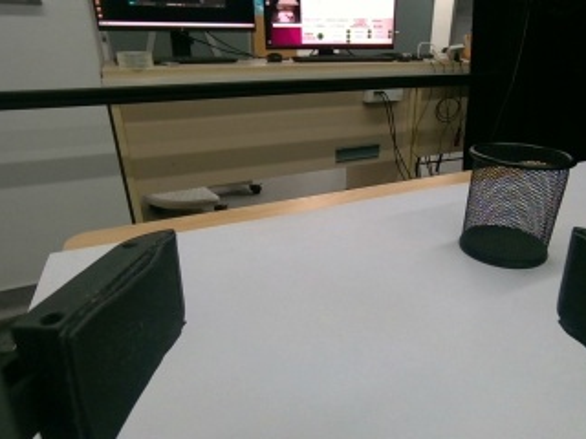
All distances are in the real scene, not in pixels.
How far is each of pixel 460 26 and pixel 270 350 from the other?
538.6cm

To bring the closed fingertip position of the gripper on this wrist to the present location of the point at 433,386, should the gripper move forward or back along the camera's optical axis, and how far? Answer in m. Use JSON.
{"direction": "forward", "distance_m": 0.120}

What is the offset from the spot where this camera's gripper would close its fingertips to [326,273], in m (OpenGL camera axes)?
(0.012, -0.041, -0.247)

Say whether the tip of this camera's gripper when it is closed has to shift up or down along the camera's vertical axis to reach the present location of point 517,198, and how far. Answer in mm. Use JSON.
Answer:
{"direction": "up", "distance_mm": 26}

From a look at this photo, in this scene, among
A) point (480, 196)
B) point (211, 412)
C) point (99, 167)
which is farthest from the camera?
point (99, 167)

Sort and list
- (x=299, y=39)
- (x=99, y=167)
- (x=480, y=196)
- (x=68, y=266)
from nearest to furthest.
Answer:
1. (x=480, y=196)
2. (x=68, y=266)
3. (x=99, y=167)
4. (x=299, y=39)

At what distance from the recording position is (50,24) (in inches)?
46.00

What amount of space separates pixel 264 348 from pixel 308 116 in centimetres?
136.7

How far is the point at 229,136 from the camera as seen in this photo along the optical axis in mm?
1480

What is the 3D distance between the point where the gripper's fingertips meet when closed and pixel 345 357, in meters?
0.170

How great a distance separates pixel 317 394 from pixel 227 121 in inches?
52.16

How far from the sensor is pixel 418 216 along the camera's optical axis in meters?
0.467

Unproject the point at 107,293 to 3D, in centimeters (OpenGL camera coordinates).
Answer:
(-3.0, -1.2, -6.7)

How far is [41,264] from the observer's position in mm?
1398

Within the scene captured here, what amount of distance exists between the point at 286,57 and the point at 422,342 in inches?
67.44

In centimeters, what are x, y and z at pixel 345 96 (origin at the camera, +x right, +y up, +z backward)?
(20.9, 48.9, -155.8)

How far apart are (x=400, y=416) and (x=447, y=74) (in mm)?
1376

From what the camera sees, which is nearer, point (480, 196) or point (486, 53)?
point (480, 196)

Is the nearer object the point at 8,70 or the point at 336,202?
the point at 336,202

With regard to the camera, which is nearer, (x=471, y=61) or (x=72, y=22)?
(x=72, y=22)

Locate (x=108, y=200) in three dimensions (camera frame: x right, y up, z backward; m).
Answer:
(-0.613, 0.064, -1.386)

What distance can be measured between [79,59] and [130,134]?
0.834 ft

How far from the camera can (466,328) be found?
0.279m

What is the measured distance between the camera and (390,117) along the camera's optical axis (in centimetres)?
166.3

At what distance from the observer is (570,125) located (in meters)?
1.411

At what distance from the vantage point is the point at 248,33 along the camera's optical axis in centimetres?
190.6

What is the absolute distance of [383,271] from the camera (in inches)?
14.04
